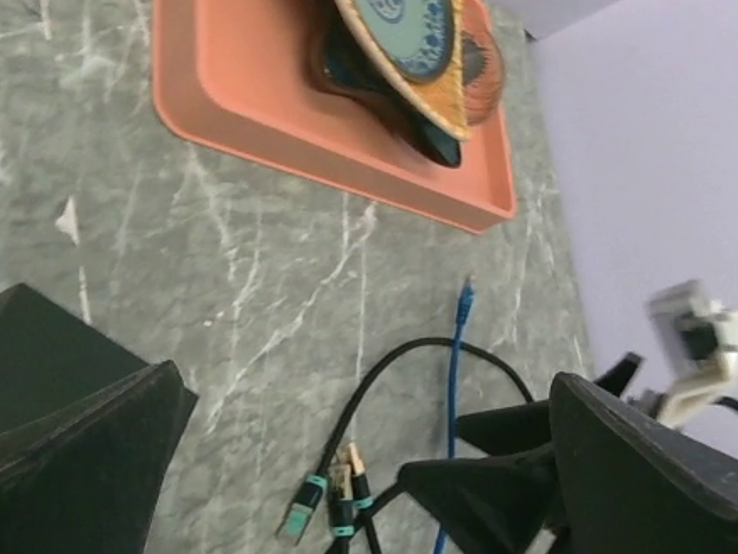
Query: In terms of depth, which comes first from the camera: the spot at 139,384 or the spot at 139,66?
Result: the spot at 139,384
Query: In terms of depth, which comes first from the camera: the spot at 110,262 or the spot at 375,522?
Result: the spot at 110,262
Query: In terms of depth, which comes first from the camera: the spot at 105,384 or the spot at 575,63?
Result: the spot at 105,384
